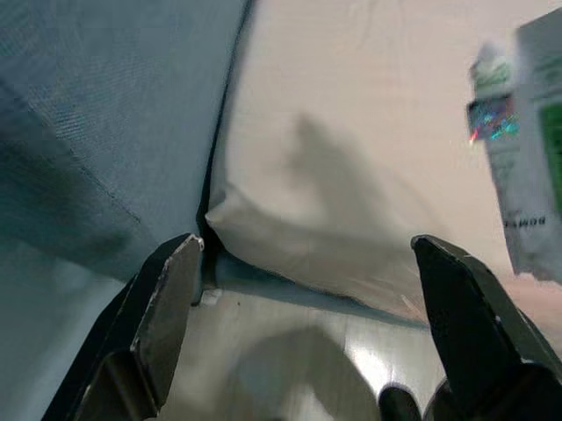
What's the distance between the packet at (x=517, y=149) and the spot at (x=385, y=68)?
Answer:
10.0 in
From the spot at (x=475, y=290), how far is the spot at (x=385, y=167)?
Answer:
11.0 in
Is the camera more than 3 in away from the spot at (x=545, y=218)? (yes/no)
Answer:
yes
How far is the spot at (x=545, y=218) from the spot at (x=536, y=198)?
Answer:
0.4 in
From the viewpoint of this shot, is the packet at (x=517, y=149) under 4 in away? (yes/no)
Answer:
no
